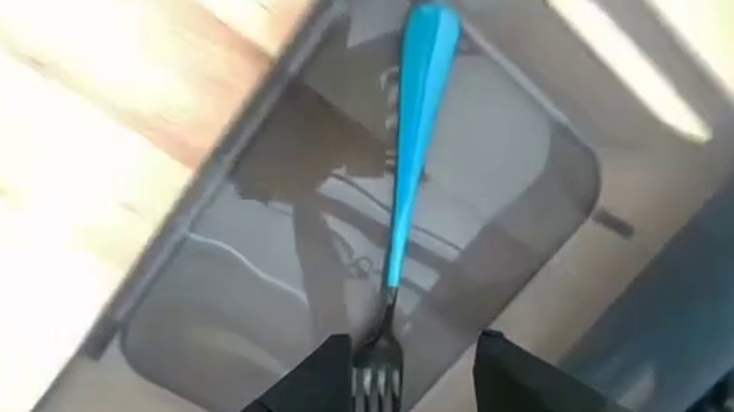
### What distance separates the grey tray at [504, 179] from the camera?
7.8 inches from the camera.

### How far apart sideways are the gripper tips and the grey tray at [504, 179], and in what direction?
1.6 inches right or so.

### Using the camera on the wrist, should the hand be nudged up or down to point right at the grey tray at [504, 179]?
Up, in its own frame.

